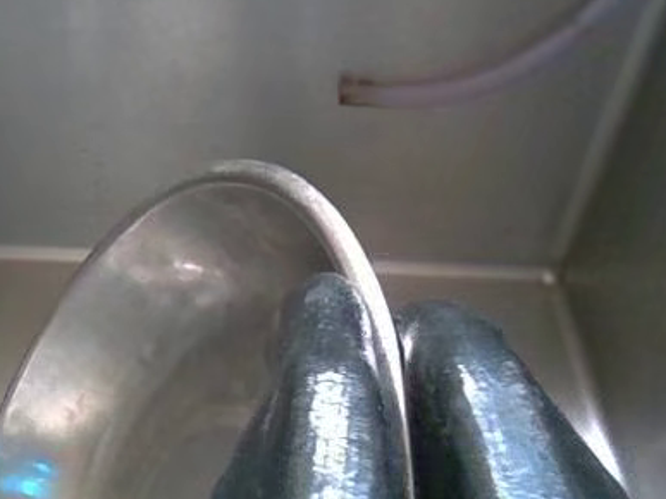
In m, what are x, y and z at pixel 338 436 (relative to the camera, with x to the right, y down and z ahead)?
(0.001, 0.017, 0.063)

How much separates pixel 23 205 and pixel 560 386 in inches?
12.39

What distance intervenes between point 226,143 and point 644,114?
19.6cm

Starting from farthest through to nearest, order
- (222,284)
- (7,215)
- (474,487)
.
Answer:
(7,215) > (222,284) > (474,487)

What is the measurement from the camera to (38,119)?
35.4 centimetres

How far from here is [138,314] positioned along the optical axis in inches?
7.84

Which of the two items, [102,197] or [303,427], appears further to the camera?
[102,197]

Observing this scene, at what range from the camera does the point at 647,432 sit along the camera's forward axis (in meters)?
0.295

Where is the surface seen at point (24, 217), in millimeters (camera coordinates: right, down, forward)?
(-182, -19, 396)

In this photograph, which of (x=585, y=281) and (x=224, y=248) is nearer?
(x=224, y=248)

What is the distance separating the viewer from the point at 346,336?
0.256 ft

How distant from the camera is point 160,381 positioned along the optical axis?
19.6cm

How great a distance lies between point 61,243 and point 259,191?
0.306 metres

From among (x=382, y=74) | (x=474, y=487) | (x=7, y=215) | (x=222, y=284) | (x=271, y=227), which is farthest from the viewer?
(x=7, y=215)

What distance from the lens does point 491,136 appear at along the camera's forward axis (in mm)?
361

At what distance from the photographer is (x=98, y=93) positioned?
34.5 centimetres

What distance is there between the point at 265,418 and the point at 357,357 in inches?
0.50

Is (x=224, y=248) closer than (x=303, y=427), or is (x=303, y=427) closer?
(x=303, y=427)

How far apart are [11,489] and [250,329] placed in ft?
0.320

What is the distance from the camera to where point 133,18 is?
0.320 metres

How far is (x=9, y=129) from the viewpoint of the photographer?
35.8 centimetres

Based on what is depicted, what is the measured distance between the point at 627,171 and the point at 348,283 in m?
0.265

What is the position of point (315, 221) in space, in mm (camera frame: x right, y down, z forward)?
(-3, -5, 116)
